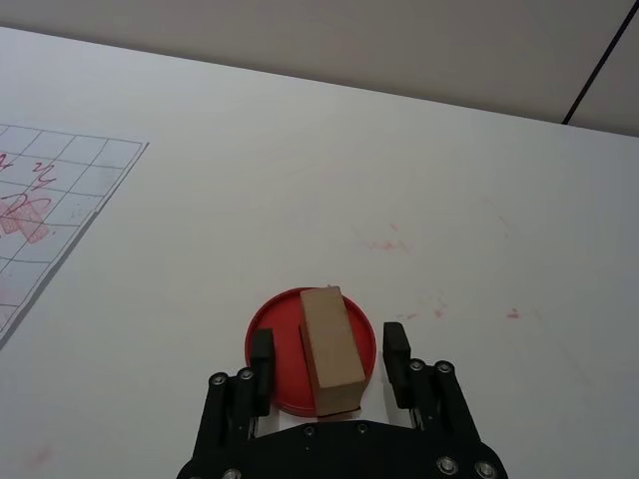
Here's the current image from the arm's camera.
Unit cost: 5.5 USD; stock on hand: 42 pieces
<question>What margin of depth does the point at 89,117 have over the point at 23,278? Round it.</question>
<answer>approximately 9 cm</answer>
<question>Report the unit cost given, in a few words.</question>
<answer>5.5 USD</answer>
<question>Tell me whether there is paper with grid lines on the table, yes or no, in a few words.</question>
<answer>Yes, there is.</answer>
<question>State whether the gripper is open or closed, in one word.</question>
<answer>Open</answer>
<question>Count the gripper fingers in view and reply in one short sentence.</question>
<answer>There are two gripper fingers.</answer>
